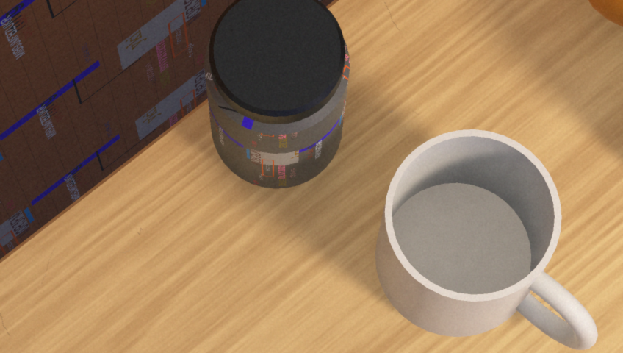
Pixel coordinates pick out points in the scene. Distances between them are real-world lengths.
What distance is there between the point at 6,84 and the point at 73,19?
0.060 m

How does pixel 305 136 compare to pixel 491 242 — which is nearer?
pixel 305 136

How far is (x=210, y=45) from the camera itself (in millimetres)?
826

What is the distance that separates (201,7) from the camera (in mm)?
1368

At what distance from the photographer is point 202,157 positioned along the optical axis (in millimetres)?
933

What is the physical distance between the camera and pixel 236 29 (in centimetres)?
82.6

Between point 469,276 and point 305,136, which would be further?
point 469,276

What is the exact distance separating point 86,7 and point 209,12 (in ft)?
0.624

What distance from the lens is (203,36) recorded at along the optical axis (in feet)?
4.673

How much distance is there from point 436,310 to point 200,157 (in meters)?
0.143

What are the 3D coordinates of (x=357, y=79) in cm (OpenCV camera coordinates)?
(2.2, -4.7, 94.4)

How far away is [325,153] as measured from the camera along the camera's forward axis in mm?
898

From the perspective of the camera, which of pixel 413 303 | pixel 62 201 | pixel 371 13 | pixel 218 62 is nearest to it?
pixel 218 62

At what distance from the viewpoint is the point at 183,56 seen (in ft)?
4.696

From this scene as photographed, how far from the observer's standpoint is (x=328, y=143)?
88.5 centimetres

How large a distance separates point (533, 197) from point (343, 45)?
4.71 inches

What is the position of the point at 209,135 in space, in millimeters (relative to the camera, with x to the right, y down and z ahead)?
(-49, -19, 936)
